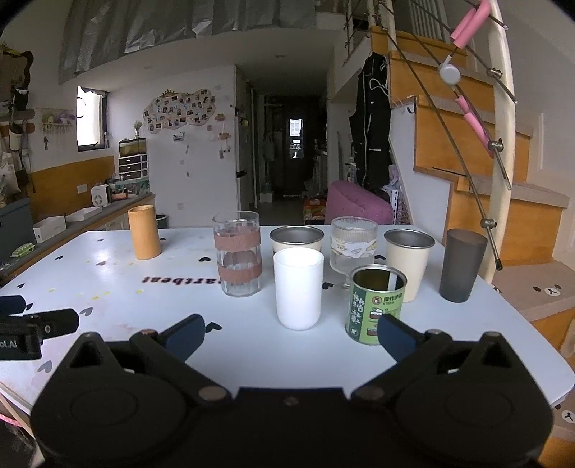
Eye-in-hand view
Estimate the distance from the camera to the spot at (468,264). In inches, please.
Roughly 13.7 in from the viewpoint.
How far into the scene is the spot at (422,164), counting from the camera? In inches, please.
Maybe 29.3 in.
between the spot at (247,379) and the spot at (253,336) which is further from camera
The farther one is the spot at (253,336).
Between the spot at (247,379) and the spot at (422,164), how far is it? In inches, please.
~30.6 in
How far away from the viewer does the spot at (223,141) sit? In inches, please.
Somewhere near 104.3 in.
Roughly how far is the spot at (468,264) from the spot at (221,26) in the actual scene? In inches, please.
roughly 84.9 in
